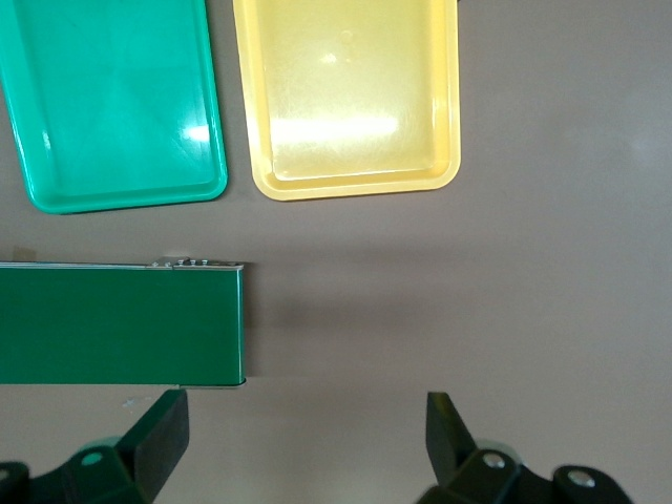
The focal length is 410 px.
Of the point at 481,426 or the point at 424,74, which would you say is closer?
the point at 424,74

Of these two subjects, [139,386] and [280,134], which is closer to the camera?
[280,134]

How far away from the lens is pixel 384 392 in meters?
0.599

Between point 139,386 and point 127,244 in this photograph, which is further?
point 139,386

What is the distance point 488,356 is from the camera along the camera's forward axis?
0.595 metres

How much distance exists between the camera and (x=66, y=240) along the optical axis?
0.542 meters

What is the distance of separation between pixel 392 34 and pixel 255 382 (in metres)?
0.507

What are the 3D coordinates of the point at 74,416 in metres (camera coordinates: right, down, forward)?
(-0.387, 0.238, 0.588)

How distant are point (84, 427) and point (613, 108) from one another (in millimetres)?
869

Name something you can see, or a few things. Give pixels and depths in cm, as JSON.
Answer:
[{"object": "yellow tray", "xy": [347, 95], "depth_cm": 51.9}]

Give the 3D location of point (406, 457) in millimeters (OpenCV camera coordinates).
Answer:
(105, 313, 621)

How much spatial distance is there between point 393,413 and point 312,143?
407 millimetres

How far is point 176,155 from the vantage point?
526mm

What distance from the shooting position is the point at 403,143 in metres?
0.533

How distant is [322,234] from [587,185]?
370 millimetres

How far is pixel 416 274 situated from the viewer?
1.864 ft

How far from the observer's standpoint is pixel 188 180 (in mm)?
532

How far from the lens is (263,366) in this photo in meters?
0.586
